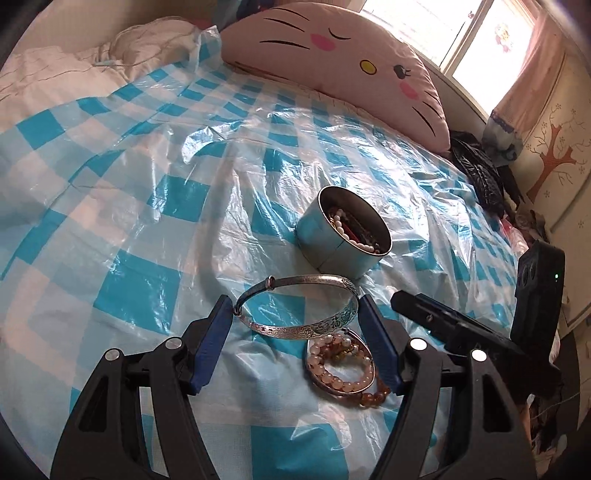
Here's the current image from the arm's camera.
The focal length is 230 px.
Prompt: In terms of distance to the camera, which is greater: point 407,414 or point 255,334? Tell me briefly.
Response: Point 255,334 is further away.

Prompt: Check which of point 471,308 and point 317,415 is farther from the camera. Tell me briefly.
Response: Point 471,308 is the more distant one.

Prompt: What's the range from the camera to point 287,230? Tell me briefly.
Response: The camera is 9.3 inches from point 287,230.

Prompt: How far does point 112,152 lie from the point of view of this shot? Tell me briefly.
Response: Looks like 6.8 inches.

Prompt: Measure how far point 471,308 and point 287,230 are from each other. Tell me briefly.
Response: Somewhere around 13.1 inches.

